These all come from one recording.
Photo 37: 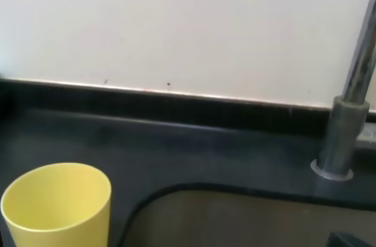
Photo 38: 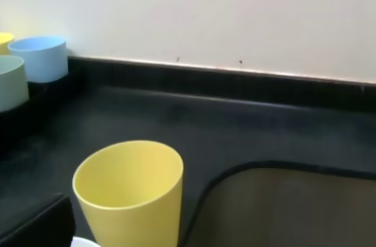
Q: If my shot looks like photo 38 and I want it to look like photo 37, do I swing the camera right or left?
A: Right.
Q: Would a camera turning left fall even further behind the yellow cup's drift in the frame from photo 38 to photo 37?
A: No.
